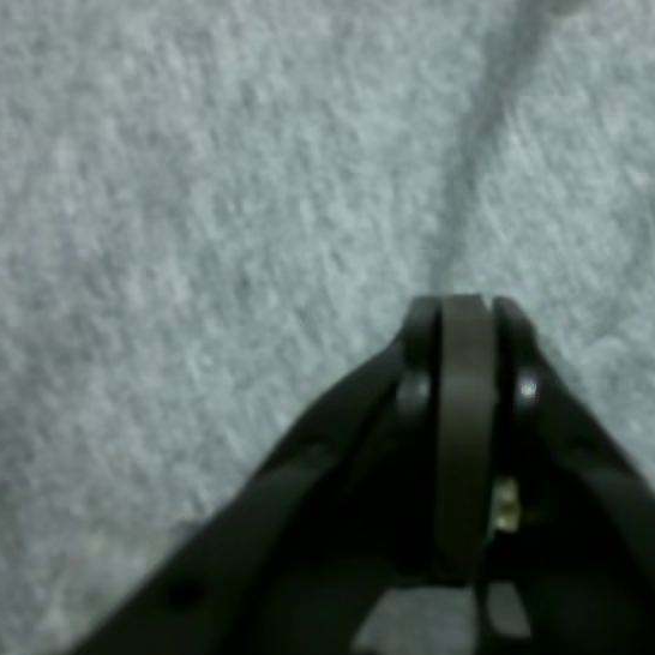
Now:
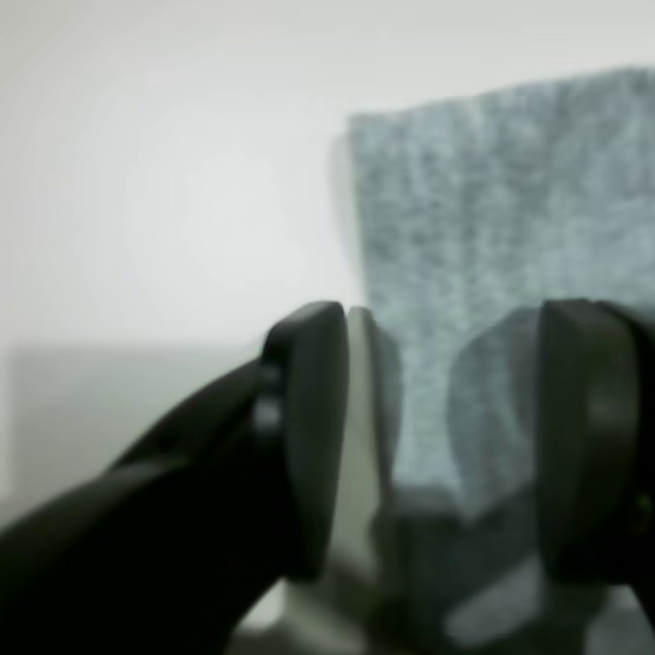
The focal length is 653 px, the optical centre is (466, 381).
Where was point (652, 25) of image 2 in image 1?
out of view
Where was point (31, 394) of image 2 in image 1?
out of view
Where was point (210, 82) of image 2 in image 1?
out of view
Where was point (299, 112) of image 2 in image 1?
out of view
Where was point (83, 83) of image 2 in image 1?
out of view
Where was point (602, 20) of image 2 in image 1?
out of view
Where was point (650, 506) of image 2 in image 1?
on the gripper
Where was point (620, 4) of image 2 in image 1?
out of view
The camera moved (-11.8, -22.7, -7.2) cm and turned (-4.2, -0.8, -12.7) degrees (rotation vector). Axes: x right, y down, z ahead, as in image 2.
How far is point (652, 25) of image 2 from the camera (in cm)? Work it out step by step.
Match in image 1: out of view, so can't triangulate
Depth ~ 10.4 cm
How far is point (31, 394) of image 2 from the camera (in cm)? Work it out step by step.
Match in image 1: out of view, so can't triangulate
Depth ~ 11.7 cm
